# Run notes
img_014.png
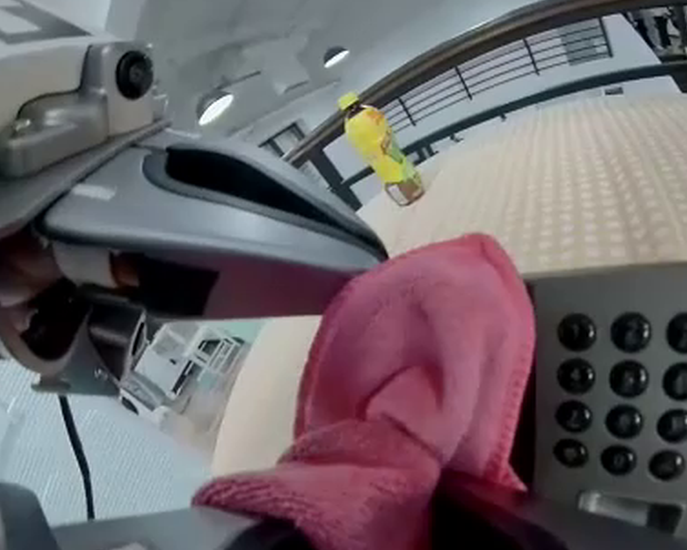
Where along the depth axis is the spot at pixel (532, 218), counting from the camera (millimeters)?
256

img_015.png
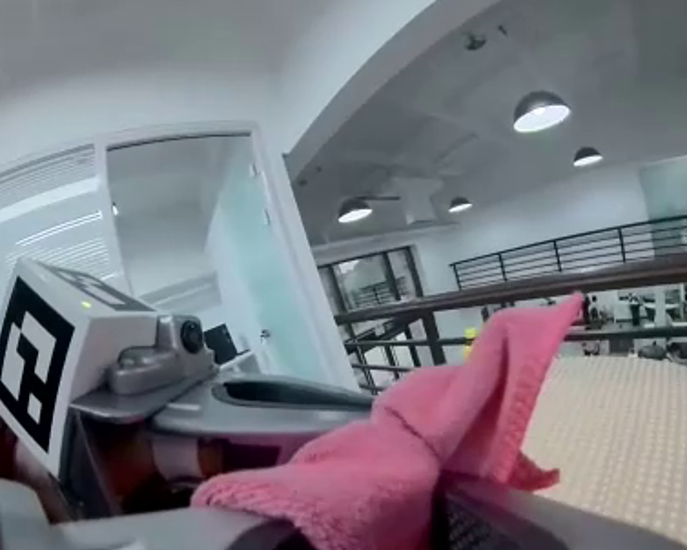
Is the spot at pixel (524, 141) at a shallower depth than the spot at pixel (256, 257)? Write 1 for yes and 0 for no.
0

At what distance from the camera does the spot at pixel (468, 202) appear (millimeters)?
7171

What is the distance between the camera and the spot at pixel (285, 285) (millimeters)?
2155

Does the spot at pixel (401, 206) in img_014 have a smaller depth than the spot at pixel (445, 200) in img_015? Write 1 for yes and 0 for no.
1

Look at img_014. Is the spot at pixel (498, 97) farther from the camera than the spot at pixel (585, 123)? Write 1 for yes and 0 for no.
1

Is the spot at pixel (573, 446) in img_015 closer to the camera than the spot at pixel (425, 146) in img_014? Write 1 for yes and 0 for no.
1

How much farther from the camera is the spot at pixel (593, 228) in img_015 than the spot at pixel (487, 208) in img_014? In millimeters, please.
4810

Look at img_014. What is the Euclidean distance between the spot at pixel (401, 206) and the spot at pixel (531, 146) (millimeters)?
266

